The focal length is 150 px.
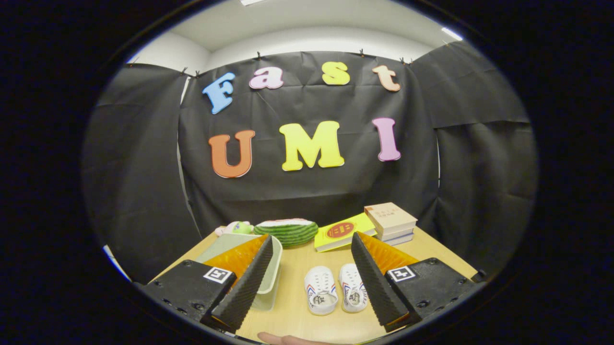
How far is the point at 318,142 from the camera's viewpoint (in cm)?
88.1

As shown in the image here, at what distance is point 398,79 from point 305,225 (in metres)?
1.312

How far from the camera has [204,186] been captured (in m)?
0.870

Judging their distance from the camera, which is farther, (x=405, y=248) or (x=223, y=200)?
(x=223, y=200)

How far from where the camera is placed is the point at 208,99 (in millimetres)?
828

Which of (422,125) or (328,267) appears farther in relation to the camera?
(422,125)

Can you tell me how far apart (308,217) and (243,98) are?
3.259ft

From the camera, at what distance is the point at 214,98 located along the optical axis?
2.736ft

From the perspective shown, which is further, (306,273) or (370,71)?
(370,71)

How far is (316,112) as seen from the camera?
876 mm

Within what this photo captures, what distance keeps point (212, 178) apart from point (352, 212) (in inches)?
37.37

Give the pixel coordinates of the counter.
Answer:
(292, 307)

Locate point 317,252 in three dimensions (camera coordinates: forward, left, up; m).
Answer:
(0.594, -0.028, -0.393)

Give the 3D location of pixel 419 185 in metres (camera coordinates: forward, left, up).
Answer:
(0.883, -0.754, -0.087)

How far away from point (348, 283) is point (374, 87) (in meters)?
1.211

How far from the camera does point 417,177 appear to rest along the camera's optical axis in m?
0.881

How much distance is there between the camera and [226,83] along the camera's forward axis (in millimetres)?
828

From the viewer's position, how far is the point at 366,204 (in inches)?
35.55
